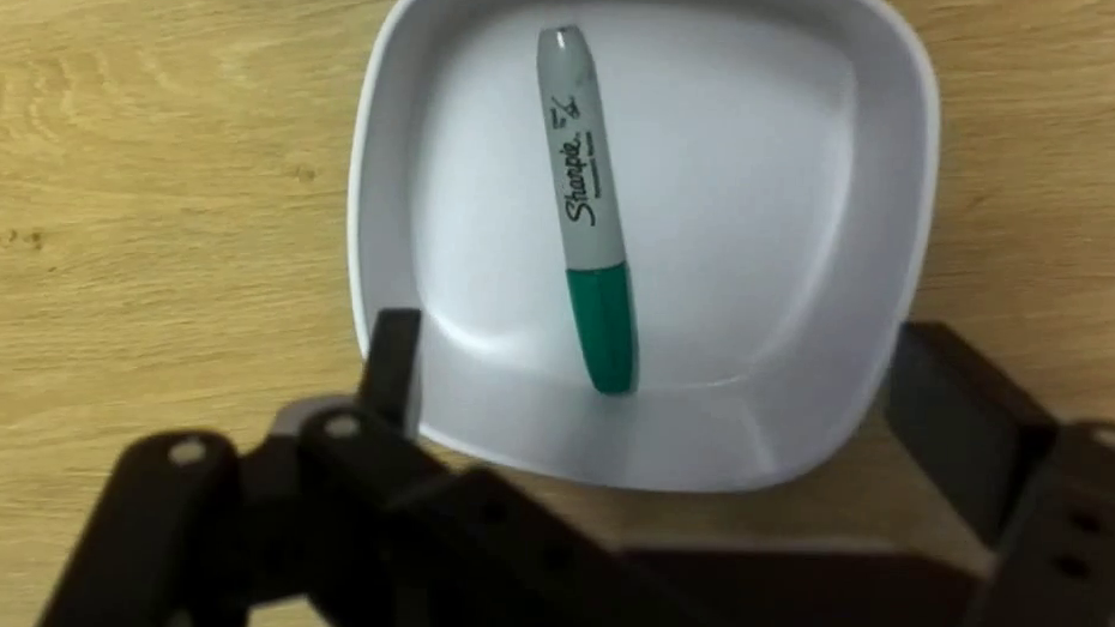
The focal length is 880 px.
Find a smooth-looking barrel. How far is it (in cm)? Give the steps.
Pixel: (583, 148)
Edges: (561, 27), (615, 393)
Size in the image = √((615 − 561)² + (393 − 27)²) = 370 px
Actual size ≈ 14.4 cm
Distance from the camera = focal length × actual size / size in the image = 880 × 14.4 / 370 = 34.2 cm
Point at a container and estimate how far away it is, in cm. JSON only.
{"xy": [745, 192], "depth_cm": 32.7}
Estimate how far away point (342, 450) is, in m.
0.111
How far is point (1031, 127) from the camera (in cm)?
31.3
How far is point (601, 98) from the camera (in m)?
0.325
